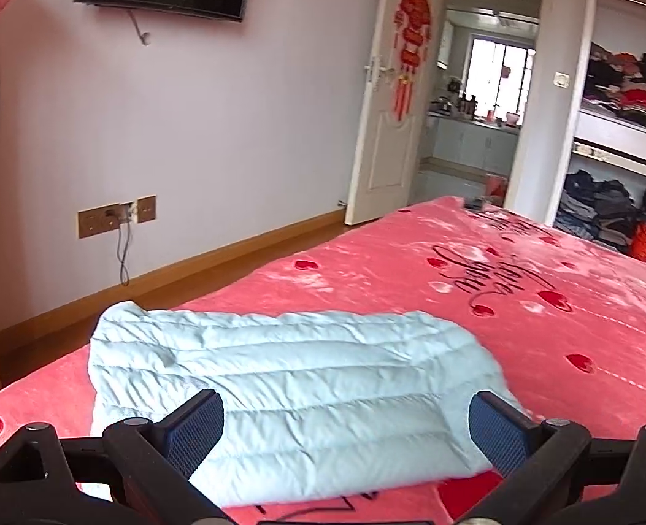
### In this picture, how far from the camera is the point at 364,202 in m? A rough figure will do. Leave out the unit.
2.8

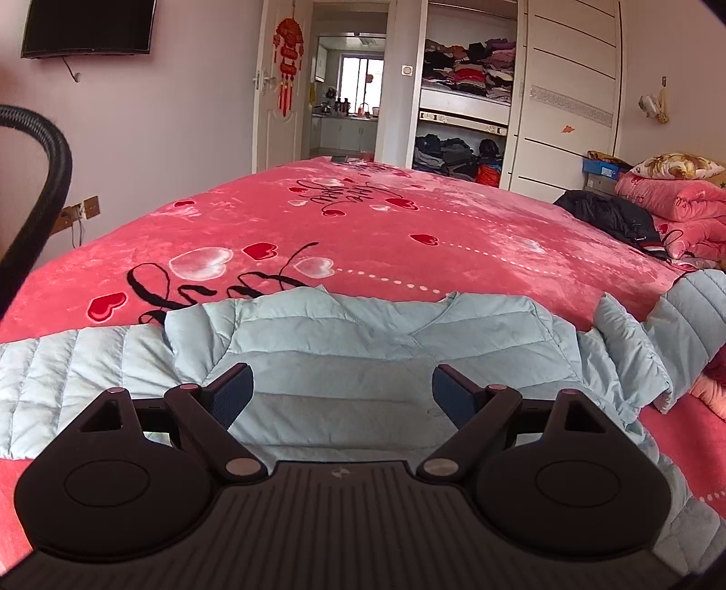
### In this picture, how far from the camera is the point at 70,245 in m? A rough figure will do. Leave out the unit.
1.1

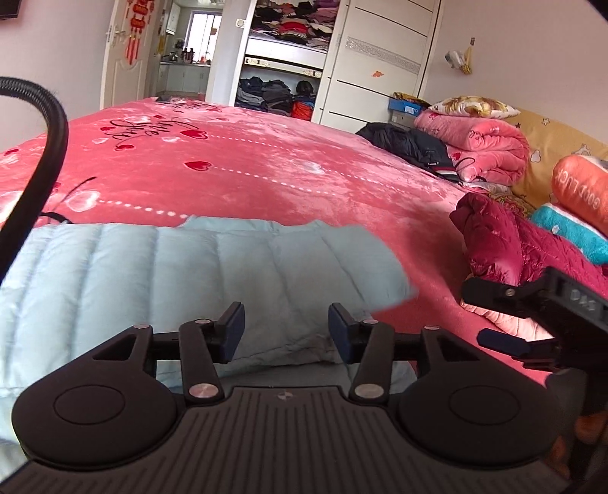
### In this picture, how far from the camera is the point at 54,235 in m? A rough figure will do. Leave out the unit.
0.2

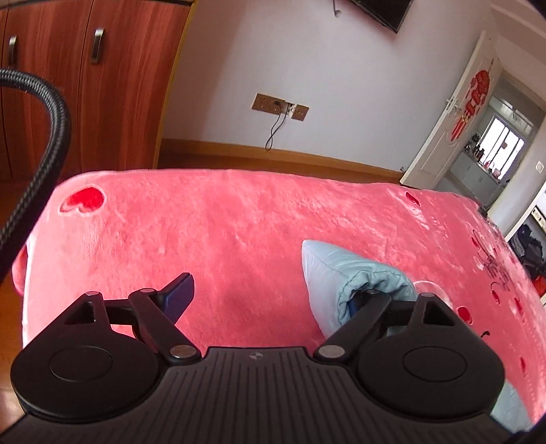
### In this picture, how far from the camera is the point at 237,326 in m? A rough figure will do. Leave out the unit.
0.2

